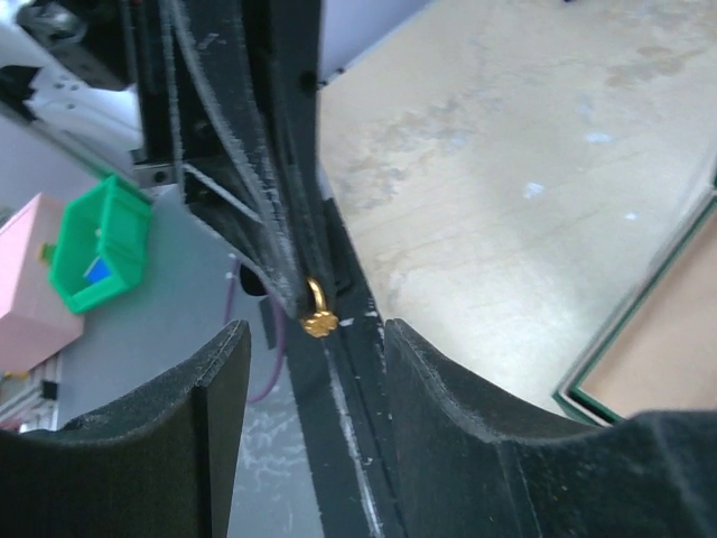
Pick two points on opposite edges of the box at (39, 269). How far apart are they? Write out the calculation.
Actual span ≈ 27.7 cm
Opposite edges: (7, 371), (60, 203)
Apparent span = √((60 - 7)² + (371 - 203)²) = 176 px
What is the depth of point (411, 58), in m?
0.612
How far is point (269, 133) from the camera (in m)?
0.168
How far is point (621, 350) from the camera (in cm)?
30.8
